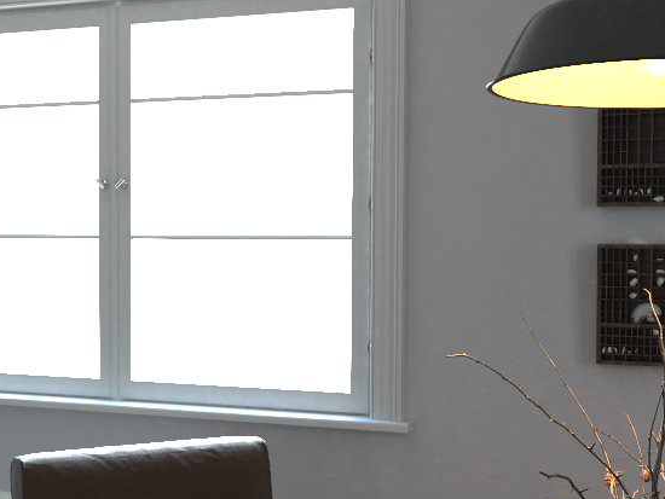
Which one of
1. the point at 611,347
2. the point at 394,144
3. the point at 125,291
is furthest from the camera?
the point at 125,291

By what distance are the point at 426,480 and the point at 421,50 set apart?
159 cm

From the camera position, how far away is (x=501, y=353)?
3.85 metres

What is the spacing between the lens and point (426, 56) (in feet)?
13.0

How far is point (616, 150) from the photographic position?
3682 millimetres

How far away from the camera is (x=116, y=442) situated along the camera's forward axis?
4.43 m

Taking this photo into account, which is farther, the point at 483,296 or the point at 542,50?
the point at 483,296

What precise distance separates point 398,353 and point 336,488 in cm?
59

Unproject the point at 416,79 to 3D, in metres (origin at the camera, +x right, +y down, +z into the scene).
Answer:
(0.31, -0.63, 3.96)

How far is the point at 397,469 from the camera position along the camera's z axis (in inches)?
157

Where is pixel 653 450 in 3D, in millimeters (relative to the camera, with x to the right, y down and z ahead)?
(1108, 693, 3654)

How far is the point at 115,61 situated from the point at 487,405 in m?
2.07

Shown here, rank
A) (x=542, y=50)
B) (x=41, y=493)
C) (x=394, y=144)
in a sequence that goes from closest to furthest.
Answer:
(x=542, y=50) < (x=41, y=493) < (x=394, y=144)

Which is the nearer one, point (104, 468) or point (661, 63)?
point (661, 63)

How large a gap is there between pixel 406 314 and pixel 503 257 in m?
0.42

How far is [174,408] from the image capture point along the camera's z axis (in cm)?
426

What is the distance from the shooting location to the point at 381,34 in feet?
13.1

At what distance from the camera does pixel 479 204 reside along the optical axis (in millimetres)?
3876

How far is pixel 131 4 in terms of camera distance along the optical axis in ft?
14.7

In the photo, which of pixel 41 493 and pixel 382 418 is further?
pixel 382 418

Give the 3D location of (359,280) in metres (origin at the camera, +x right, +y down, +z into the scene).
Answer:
(0.10, 0.12, 4.08)

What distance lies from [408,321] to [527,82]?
2.32 meters

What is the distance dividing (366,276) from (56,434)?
1541mm
